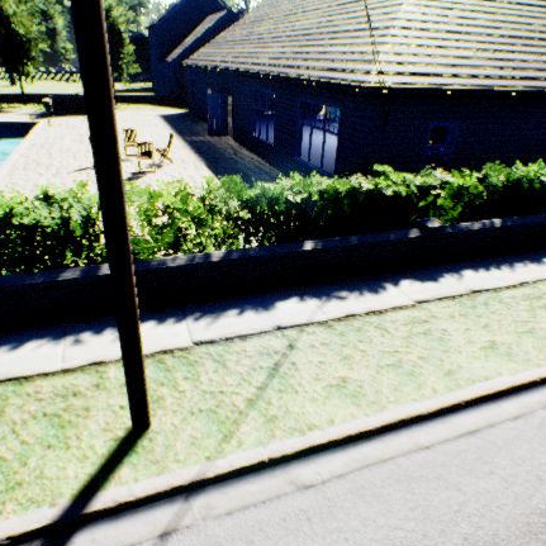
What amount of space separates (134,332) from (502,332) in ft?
18.9

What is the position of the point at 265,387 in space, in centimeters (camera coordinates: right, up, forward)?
(-10, -147, 534)

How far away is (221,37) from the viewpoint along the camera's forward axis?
90.0 ft

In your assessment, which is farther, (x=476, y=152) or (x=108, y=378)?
(x=476, y=152)

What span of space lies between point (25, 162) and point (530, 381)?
56.5 feet

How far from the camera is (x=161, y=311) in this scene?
6761 millimetres

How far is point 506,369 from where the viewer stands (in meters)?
5.89

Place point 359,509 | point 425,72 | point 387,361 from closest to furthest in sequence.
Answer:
point 359,509 < point 387,361 < point 425,72

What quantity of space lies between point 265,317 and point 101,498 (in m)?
3.49

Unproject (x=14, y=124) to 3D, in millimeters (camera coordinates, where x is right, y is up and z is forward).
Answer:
(-15510, 8914, 23720)

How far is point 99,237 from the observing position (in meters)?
6.92

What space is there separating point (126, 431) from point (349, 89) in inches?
367

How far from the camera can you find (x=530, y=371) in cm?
586

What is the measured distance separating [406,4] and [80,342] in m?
12.3

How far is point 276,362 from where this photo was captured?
18.9ft

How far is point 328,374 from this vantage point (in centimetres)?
561

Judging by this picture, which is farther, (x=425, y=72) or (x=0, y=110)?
(x=0, y=110)

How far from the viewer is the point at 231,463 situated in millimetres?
4343

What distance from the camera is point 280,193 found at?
7499mm

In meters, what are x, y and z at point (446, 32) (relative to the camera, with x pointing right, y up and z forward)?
(4.97, 6.91, 11.40)

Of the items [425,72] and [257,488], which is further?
[425,72]

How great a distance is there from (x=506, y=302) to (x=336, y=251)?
3.22 meters

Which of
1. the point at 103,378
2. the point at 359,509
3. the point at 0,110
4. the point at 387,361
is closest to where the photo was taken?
the point at 359,509
